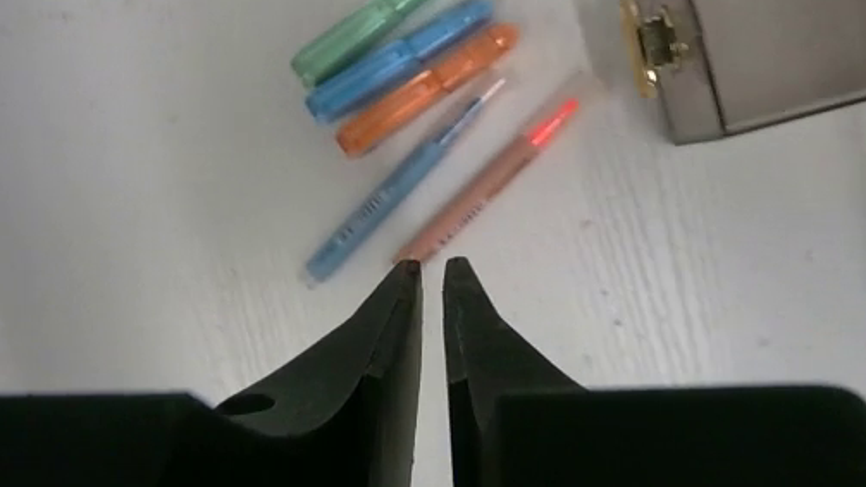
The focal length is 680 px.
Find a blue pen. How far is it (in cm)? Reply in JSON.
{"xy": [403, 181], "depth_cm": 28.2}
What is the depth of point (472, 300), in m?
0.12
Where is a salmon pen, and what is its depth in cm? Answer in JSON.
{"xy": [489, 190], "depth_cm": 28.3}
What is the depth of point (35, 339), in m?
0.30
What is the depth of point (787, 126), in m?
0.28
